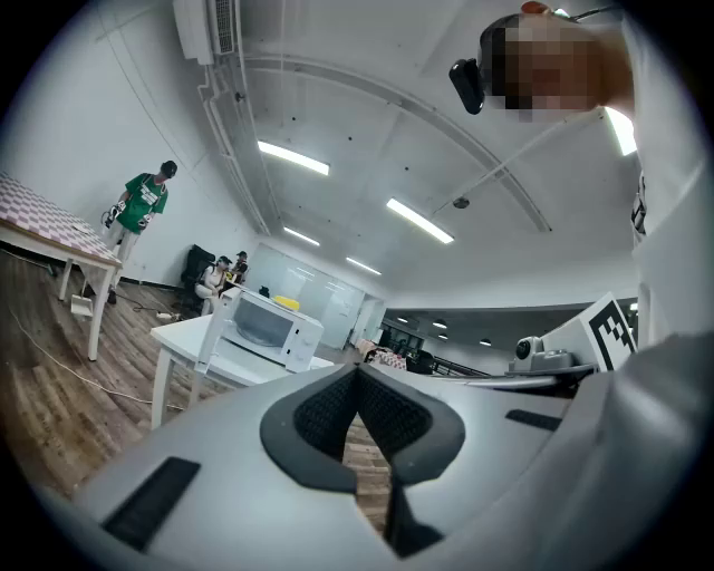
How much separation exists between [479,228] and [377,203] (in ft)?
7.355

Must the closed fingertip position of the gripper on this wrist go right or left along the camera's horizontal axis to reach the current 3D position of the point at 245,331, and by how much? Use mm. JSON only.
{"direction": "left", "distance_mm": 592}

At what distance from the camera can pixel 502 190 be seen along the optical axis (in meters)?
1.905

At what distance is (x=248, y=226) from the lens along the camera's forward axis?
185.82 inches

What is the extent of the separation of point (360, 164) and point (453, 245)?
2.892 meters

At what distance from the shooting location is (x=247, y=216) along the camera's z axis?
173.83 inches

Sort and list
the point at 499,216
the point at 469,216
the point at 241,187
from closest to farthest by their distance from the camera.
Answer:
the point at 499,216
the point at 469,216
the point at 241,187

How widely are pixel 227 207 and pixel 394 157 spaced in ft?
12.979

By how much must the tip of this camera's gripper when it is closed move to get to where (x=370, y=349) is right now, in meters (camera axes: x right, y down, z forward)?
(0.382, 1.717, 4.045)

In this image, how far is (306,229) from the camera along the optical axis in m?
5.649

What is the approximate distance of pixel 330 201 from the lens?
4203 mm

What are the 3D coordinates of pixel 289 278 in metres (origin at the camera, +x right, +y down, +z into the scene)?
(-2.209, -0.101, 5.391)

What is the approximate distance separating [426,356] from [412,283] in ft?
11.240

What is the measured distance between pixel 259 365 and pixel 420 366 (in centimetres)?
191.8

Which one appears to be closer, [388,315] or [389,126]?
[389,126]

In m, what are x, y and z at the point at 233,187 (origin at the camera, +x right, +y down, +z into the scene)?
(-2.958, -2.269, 3.247)

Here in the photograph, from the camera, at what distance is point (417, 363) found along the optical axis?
1.958 m

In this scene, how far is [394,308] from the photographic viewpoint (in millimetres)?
5469

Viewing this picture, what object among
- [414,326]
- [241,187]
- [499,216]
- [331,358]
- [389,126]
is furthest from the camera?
[414,326]

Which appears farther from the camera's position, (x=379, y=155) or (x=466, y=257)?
(x=466, y=257)

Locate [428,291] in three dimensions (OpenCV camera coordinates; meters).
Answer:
(1.990, 0.283, 4.361)

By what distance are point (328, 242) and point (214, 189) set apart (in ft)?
12.618

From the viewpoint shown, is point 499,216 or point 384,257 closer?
point 499,216

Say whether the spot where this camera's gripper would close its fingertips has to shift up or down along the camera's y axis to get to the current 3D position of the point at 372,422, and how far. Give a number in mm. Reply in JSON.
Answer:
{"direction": "down", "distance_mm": 30}

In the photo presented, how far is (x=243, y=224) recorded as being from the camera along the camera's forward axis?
442.8cm

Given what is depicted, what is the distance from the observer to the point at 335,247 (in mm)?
5931

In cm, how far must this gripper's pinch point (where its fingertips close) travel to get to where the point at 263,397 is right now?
7.0
